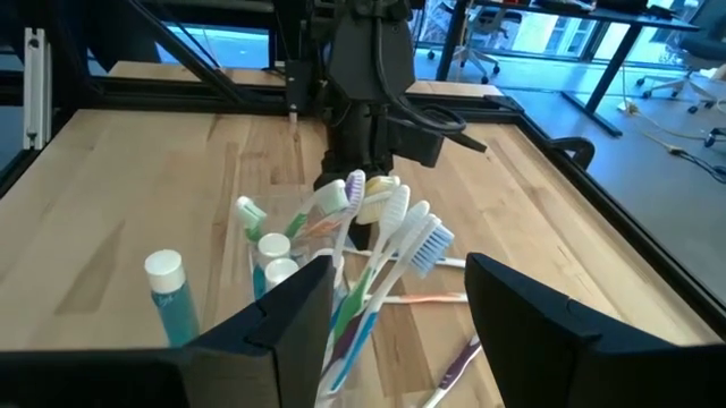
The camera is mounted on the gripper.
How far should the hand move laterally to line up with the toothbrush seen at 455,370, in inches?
right 2 inches

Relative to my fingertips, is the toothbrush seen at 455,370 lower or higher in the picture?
lower

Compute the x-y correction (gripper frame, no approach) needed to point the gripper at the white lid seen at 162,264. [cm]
left 15 centimeters; down 7 centimeters

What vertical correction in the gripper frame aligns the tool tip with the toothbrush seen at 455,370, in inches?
down 7 inches

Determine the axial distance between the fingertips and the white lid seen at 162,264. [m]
0.11 meters

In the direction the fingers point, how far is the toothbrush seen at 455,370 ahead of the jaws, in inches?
6 inches

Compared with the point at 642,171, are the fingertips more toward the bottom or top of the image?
bottom

